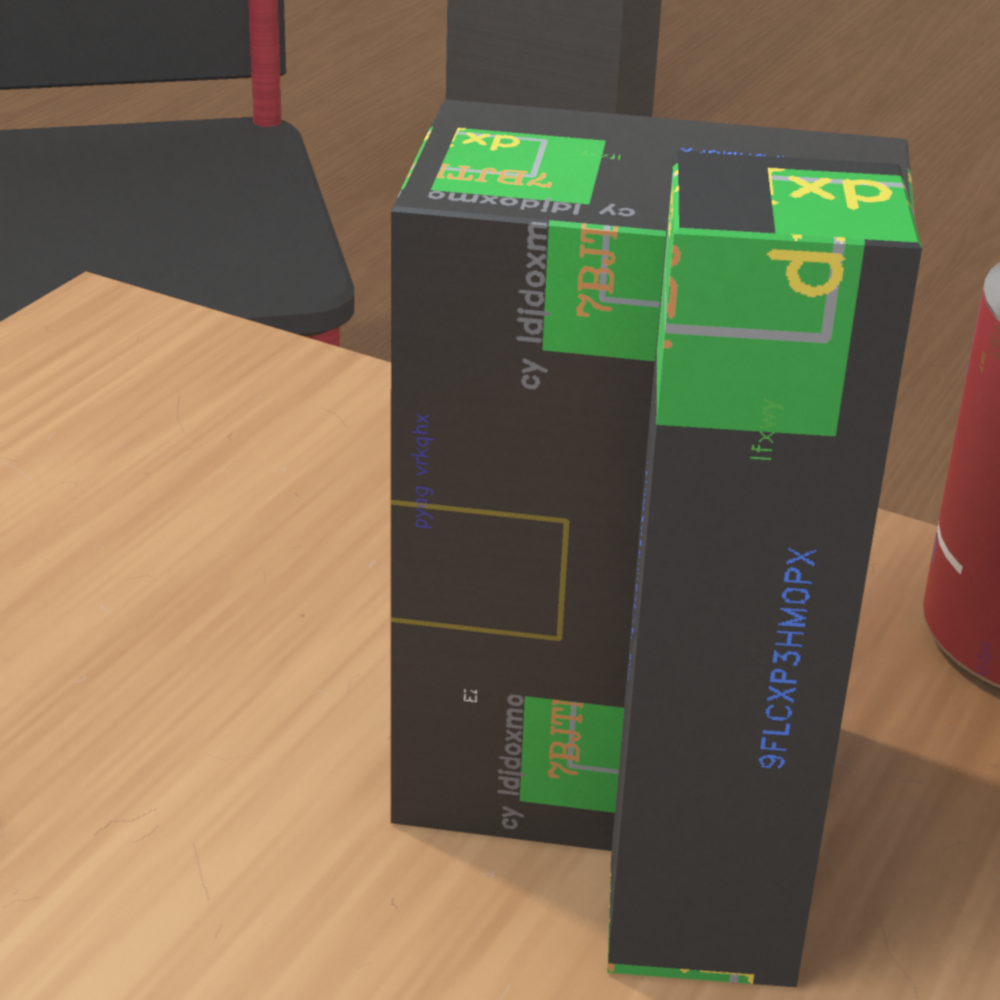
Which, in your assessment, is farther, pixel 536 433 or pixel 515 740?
pixel 515 740

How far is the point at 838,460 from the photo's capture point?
34.8cm

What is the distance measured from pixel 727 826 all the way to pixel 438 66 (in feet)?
9.912

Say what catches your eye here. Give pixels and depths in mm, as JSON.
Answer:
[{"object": "box", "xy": [753, 551], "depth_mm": 361}]

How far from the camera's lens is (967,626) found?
20.19 inches

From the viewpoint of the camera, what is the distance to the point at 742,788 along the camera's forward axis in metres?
0.393

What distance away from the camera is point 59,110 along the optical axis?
307.4 centimetres

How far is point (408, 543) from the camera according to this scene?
16.46 inches

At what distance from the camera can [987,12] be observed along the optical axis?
11.957ft

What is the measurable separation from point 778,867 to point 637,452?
94 millimetres

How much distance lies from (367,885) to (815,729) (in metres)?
0.124

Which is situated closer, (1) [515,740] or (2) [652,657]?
(2) [652,657]

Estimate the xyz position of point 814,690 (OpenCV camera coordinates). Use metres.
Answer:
(0.063, 0.038, 0.378)

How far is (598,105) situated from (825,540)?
2.517 metres

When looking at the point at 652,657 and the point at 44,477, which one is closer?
the point at 652,657

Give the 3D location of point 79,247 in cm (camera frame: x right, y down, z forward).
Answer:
(-35.9, -21.6, 160.8)

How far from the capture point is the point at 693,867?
1.333ft

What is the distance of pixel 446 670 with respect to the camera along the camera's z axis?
17.16 inches
